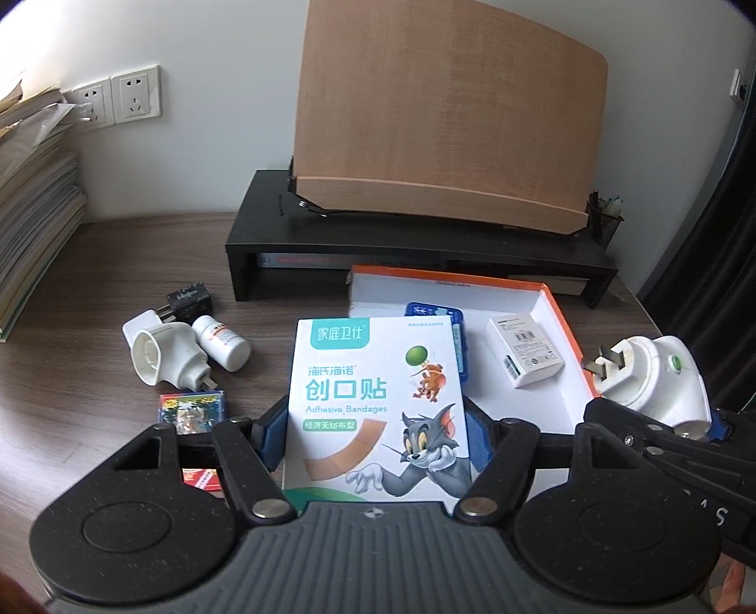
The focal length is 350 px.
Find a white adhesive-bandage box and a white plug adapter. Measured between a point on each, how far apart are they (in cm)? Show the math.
White adhesive-bandage box: pixel (378, 402), depth ≈ 12.9 cm
White plug adapter: pixel (165, 352), depth ≈ 24.8 cm
Offset across the image ≈ 17.2 cm
Depth offset = 24.8 − 12.9 = 11.9 cm
Straight-line distance = √(offset across the image² + depth offset²) = √(17.2² + 11.9²) = 20.9 cm
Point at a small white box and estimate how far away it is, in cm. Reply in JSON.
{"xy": [527, 352], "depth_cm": 33.0}
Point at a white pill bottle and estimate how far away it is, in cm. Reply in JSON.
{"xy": [223, 342], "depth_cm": 28.8}
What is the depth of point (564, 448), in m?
0.087
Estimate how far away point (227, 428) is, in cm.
9.5
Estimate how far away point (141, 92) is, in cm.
33.5
